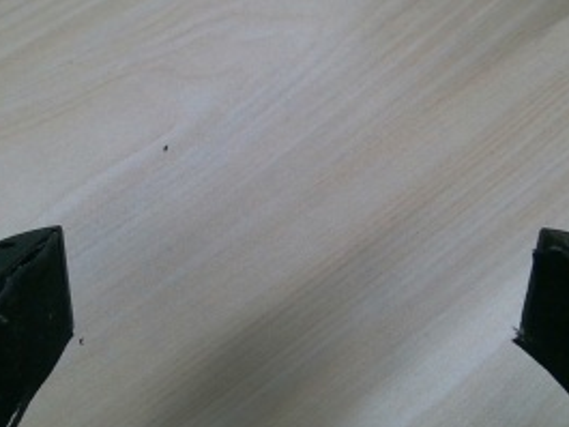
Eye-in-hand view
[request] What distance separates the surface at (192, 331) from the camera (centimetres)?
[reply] The camera is 14.5 cm from the surface at (192, 331).
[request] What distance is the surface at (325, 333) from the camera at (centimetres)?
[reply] That's 14.8 cm.
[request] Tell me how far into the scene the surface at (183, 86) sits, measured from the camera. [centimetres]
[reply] Looks like 16.9 cm.
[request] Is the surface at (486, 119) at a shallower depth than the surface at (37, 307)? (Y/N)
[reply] N
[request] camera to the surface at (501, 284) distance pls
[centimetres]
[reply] Roughly 15.7 cm.
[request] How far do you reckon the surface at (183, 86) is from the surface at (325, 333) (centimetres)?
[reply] Somewhere around 10.0 cm.
